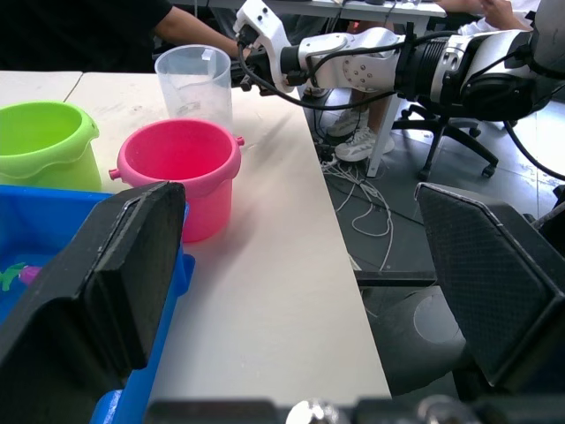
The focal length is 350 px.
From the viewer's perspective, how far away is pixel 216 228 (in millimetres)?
355

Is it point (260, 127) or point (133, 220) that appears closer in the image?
point (133, 220)

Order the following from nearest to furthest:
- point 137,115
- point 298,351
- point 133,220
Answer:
point 133,220 → point 298,351 → point 137,115

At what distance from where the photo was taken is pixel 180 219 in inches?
3.88

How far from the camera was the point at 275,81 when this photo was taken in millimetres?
437

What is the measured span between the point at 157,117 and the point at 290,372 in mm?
406

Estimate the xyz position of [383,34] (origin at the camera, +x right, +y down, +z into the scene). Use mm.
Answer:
(113, -191, 373)

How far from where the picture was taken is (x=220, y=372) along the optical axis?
0.864 ft

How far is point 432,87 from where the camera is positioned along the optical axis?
0.357 meters

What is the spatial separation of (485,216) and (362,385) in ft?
0.773

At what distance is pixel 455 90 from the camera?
13.55 inches

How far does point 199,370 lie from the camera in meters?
0.263

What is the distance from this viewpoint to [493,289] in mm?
68

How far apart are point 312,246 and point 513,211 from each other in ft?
0.977

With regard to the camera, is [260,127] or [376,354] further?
[260,127]

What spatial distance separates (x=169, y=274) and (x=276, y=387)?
0.211 meters

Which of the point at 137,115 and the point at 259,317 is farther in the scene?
the point at 137,115

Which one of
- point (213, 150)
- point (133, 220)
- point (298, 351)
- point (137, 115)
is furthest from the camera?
point (137, 115)

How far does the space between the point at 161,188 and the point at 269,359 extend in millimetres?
229

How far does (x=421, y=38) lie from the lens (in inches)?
13.85

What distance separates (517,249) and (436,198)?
1.18 inches

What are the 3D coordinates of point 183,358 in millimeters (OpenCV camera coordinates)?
(-76, 116, 269)

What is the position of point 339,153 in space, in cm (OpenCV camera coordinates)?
(25.1, -24.0, 146.9)
